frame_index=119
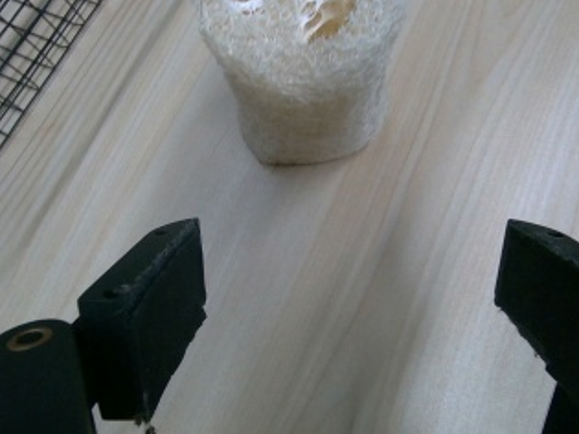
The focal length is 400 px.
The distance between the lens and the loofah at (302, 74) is 10.3cm.
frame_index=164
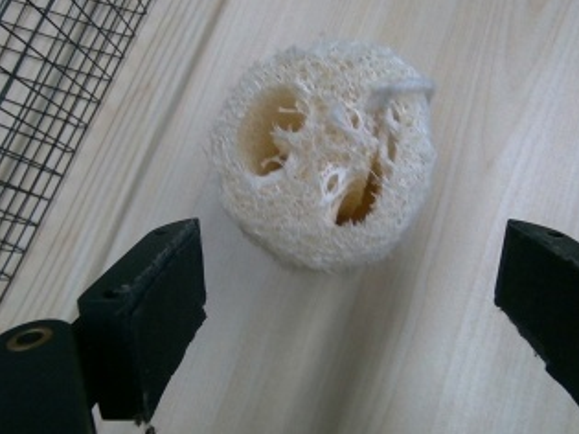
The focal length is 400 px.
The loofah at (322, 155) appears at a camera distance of 10.4cm.
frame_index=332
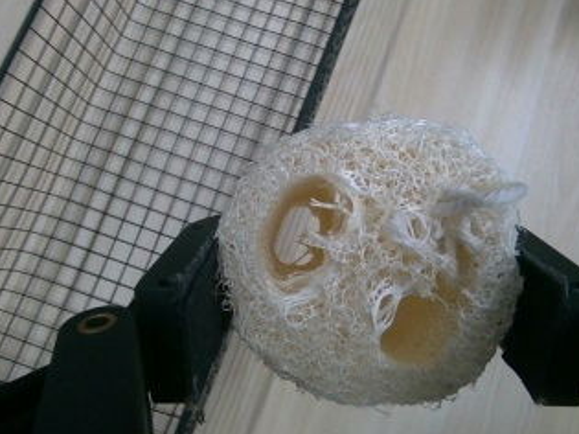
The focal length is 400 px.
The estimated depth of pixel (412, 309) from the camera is 8.0cm.
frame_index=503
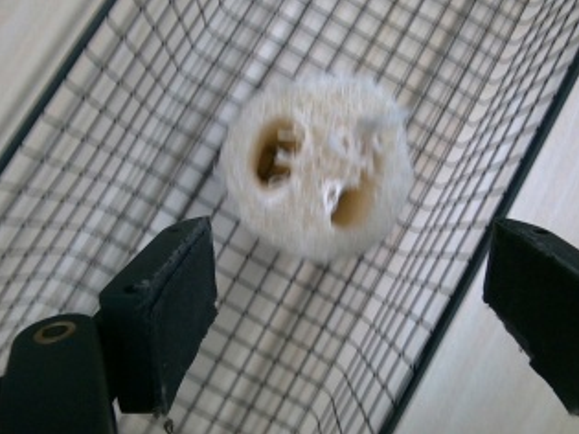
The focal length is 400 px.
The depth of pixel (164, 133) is 20.7cm.
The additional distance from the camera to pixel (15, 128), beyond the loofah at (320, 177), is 8.2cm.
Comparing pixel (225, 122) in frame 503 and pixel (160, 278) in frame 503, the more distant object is pixel (225, 122) in frame 503.
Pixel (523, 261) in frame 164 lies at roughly 8.5cm from the camera.
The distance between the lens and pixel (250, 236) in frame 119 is 17.0cm.
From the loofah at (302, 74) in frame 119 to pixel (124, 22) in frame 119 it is 14.5cm.
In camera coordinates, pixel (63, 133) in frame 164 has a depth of 20.5cm.
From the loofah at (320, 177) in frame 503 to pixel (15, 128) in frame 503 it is 17.1cm.
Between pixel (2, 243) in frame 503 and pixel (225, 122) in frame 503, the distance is 12.3cm.
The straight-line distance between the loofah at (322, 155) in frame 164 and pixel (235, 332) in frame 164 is 10.2cm.
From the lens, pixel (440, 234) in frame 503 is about 20.5cm away.
